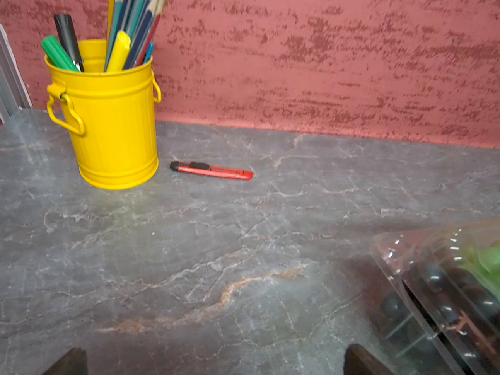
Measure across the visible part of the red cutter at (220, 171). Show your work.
Actual span ≈ 10.3 cm
Edge pixels: (170, 164), (252, 176)
Span in pixels = √((252 - 170)² + (176 - 164)²) = 83 px
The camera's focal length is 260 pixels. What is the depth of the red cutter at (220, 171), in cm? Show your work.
Distance from the camera = focal length × actual span / span in pixels = 260 × 10.3 / 83 = 32.3 cm
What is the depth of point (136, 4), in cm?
21.7
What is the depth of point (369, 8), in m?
0.337
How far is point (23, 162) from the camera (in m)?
0.312
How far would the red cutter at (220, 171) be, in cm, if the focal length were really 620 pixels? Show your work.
Distance from the camera = focal length × actual span / span in pixels = 620 × 10.3 / 83 = 76.9 cm
